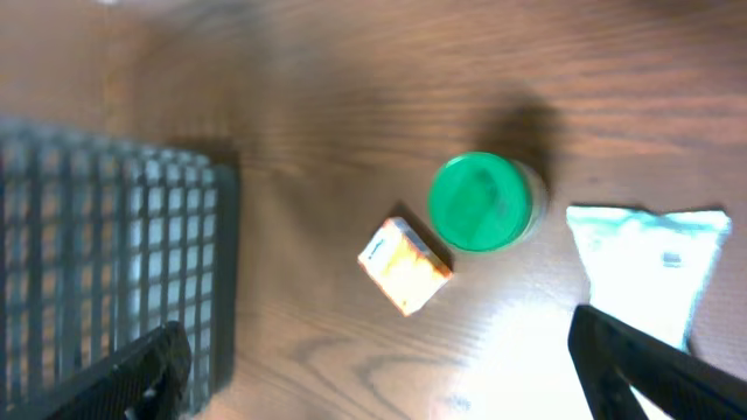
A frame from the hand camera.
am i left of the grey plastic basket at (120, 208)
No
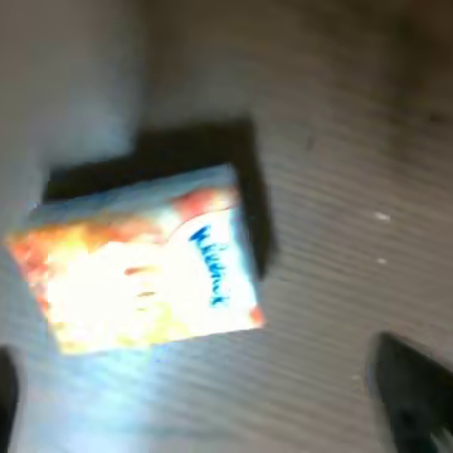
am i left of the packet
No
